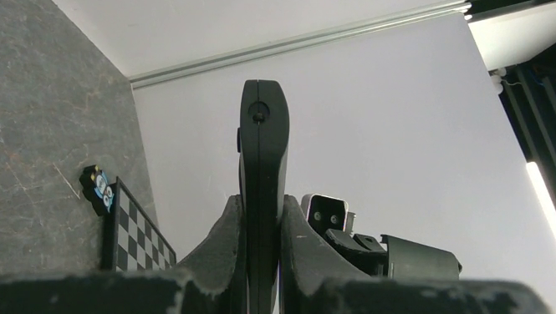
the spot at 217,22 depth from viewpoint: 32.0 in
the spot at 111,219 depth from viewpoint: 22.1 in
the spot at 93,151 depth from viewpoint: 23.2 in
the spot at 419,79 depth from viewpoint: 38.1 in
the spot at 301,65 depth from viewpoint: 38.2 in
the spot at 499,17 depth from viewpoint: 57.7 in
